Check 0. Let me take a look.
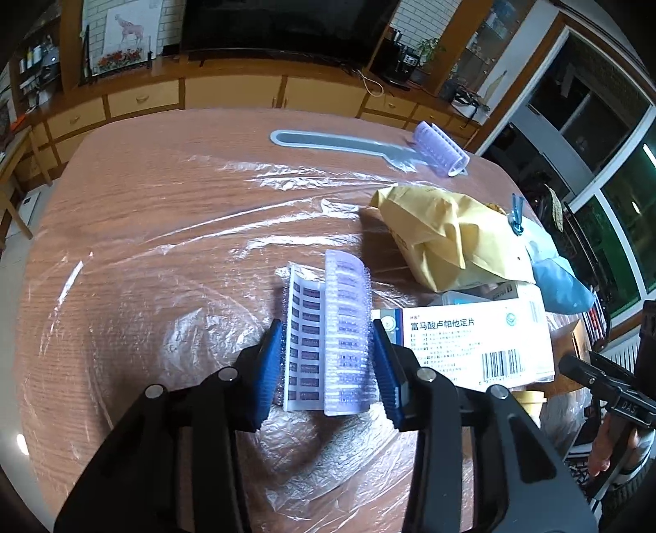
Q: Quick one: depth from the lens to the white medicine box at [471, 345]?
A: The camera depth at the white medicine box at [471, 345] is 11.0cm.
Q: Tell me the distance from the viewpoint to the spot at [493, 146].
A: The spot at [493, 146] has a depth from the camera of 240.1cm.
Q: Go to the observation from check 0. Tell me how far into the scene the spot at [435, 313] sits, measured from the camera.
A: Relative to the camera, the spot at [435, 313] sits at a depth of 12.1cm.
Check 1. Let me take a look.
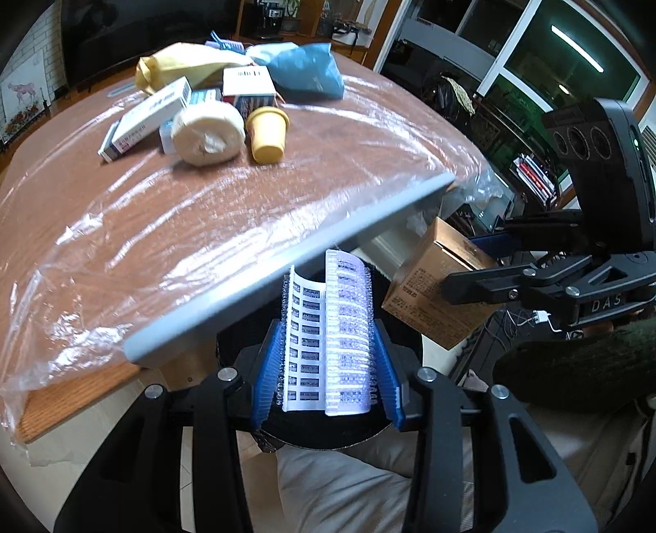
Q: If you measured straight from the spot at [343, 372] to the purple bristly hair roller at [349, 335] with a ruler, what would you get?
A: The 3D distance between the spot at [343, 372] and the purple bristly hair roller at [349, 335] comes to 1.4cm.
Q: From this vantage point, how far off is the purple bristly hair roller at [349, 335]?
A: Relative to the camera, the purple bristly hair roller at [349, 335] sits at a depth of 9.2cm.
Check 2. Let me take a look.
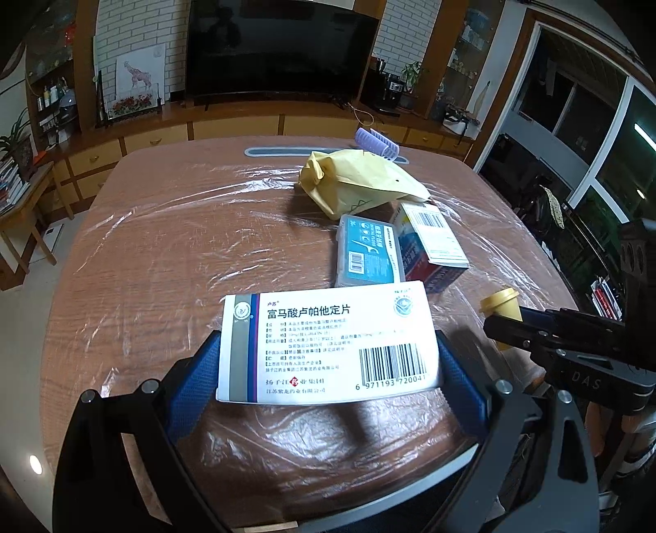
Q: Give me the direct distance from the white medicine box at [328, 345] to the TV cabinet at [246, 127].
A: The straight-line distance between the white medicine box at [328, 345] and the TV cabinet at [246, 127] is 161.0cm.
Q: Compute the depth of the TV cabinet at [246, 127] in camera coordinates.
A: The photo places the TV cabinet at [246, 127] at a depth of 133.1cm.
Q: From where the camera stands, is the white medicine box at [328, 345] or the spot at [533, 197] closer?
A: Of the white medicine box at [328, 345] and the spot at [533, 197], nearest the camera position is the white medicine box at [328, 345].
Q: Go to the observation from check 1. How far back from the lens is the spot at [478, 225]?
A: The depth of the spot at [478, 225] is 65.5cm.
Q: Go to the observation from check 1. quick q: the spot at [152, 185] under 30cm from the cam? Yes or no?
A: Yes.
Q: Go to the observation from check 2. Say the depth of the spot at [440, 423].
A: Measured from the camera, the spot at [440, 423] is 14.2cm away.
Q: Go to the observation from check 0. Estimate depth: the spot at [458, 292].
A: The range from the camera to the spot at [458, 292] is 14.6cm.
